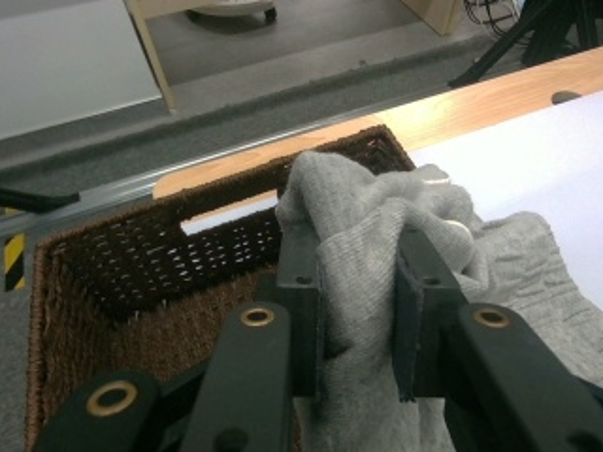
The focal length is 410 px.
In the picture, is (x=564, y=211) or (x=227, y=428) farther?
(x=564, y=211)

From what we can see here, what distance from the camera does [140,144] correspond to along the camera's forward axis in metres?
1.414

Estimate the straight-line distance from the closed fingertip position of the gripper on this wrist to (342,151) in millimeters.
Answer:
216

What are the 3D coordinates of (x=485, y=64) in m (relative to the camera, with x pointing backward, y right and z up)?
(-1.448, 0.667, 0.584)

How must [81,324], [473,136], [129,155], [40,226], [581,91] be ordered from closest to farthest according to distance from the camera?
[81,324] < [473,136] < [581,91] < [40,226] < [129,155]

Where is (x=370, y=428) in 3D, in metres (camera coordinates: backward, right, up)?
(-0.088, 0.015, -0.044)

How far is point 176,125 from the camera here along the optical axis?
1.440 meters

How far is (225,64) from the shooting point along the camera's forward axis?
1.638 meters

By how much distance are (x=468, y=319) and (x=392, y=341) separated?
0.025 metres

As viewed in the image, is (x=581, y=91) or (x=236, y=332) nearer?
(x=236, y=332)

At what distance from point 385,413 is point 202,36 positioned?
6.349 feet

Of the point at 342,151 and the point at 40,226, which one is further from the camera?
the point at 40,226

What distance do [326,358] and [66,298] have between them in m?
0.244

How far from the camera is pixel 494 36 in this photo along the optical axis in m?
1.669

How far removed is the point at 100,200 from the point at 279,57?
894mm

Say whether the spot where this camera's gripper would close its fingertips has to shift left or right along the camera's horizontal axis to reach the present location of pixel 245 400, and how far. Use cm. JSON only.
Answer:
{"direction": "left", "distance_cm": 2.2}

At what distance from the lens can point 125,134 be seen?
1.391m

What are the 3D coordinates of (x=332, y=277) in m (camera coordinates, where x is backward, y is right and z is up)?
(-0.091, 0.007, -0.012)

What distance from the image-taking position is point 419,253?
0.090 m

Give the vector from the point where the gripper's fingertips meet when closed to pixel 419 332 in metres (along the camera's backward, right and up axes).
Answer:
(0.035, 0.008, -0.014)

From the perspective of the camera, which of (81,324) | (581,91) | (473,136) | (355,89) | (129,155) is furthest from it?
(355,89)

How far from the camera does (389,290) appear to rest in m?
0.090

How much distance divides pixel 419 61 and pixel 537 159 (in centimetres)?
132.4

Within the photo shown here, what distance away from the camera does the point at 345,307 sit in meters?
0.089

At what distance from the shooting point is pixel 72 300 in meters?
0.282

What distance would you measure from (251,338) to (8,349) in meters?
1.240

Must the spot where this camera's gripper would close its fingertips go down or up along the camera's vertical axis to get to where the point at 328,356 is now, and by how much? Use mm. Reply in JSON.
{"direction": "down", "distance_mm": 23}
